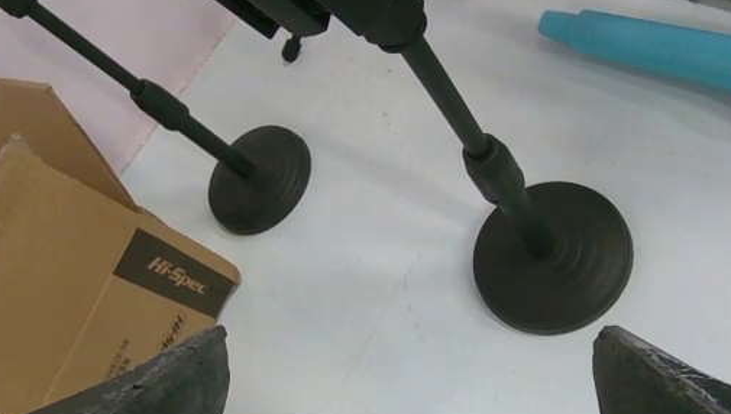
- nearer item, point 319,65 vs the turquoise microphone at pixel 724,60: the turquoise microphone at pixel 724,60
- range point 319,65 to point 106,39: 23.3 centimetres
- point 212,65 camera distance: 72.7 centimetres
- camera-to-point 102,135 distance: 72.2 centimetres
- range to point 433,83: 26.4 centimetres
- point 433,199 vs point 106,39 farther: point 106,39
